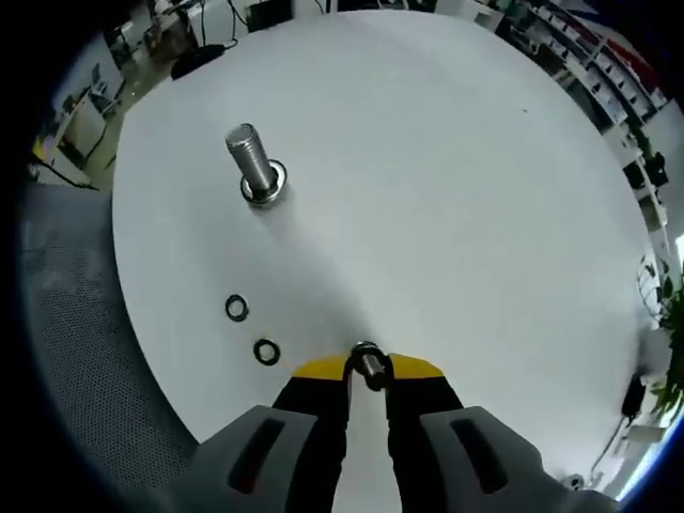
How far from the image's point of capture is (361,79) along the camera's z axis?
208 millimetres

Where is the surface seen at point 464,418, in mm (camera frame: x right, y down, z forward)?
(31, 49, 50)

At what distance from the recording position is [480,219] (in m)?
0.174

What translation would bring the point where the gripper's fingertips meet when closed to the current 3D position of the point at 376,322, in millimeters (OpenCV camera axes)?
(0, -11, 18)

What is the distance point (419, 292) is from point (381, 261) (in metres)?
0.035

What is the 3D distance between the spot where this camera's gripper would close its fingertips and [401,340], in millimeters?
24

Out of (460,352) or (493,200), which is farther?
(493,200)

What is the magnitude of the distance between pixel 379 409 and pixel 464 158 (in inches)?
8.98

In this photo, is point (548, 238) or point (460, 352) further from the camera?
point (548, 238)

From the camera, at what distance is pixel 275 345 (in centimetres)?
13.5

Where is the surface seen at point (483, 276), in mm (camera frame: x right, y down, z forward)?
(99, 16, 162)

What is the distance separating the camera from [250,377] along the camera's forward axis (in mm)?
127

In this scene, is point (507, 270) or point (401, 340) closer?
point (401, 340)

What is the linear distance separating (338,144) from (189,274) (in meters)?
0.163

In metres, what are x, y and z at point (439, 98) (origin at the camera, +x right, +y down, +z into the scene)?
(0.097, -0.191, 0.213)

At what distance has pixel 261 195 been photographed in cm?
14.3

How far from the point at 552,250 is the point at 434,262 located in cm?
15.3

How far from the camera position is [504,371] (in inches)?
5.67

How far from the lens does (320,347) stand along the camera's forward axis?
138 millimetres

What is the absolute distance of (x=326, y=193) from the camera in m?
0.165

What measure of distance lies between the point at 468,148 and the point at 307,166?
0.529 feet

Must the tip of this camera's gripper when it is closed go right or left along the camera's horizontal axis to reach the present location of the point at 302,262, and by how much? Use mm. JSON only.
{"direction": "left", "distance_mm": 50}

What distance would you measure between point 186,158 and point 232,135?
12.9 cm

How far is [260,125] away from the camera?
17.7 cm

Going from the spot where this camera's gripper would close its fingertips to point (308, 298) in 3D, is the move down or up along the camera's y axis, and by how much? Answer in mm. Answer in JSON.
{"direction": "up", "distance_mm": 27}
